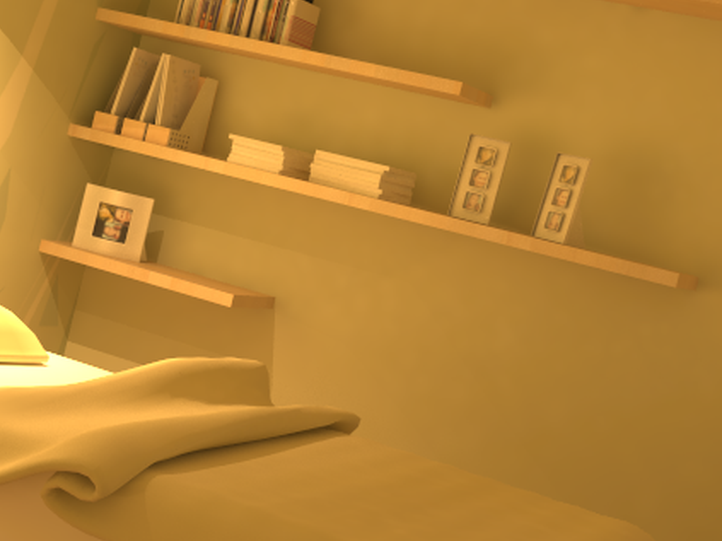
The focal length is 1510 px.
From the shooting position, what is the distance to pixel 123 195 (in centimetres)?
503

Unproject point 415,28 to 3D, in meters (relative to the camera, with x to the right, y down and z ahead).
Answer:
(0.18, -0.79, 4.89)

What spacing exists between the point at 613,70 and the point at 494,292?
0.78 metres

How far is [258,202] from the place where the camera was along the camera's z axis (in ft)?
16.7

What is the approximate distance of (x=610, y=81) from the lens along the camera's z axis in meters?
4.63

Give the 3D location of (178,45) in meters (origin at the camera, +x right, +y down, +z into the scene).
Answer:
(-0.64, -0.79, 5.23)

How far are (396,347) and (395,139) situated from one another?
2.20 ft

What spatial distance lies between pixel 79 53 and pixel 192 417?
2305 mm

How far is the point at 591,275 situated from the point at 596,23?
780 millimetres

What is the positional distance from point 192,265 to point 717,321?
5.81ft

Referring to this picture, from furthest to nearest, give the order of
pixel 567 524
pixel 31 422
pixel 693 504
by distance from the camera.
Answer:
pixel 693 504
pixel 567 524
pixel 31 422

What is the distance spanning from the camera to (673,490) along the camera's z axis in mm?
4520

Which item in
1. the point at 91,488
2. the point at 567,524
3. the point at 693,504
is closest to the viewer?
the point at 91,488

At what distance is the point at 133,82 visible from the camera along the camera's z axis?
506cm

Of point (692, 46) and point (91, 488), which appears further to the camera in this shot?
point (692, 46)

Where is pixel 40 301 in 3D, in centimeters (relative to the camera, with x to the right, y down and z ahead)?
(-109, 10, 514)

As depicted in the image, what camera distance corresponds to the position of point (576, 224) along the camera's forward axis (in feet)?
14.9

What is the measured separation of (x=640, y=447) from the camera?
4560 millimetres

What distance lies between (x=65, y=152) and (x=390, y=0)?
47.2 inches

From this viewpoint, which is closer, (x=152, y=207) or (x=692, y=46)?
(x=692, y=46)

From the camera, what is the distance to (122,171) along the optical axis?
17.4 feet

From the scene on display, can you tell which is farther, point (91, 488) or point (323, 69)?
point (323, 69)

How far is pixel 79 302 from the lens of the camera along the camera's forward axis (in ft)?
17.5
